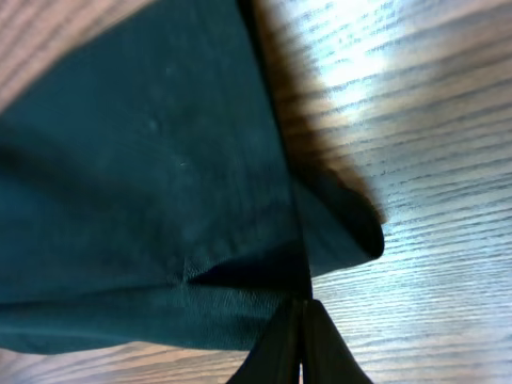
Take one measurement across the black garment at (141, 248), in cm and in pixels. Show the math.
True span: about 19.8 cm
Edge pixels: (34, 85), (207, 348)
Span in pixels = sqrt((207 - 34)^2 + (348 - 85)^2) = 315 px
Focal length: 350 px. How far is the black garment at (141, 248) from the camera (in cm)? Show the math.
Distance = focal length * true span / span in pixels = 350 * 19.8 / 315 = 22.0 cm
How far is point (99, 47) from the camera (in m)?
0.17
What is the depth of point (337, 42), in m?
0.14
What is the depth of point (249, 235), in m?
0.20
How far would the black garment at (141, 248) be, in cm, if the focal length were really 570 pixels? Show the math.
Distance = focal length * true span / span in pixels = 570 * 19.8 / 315 = 35.8 cm
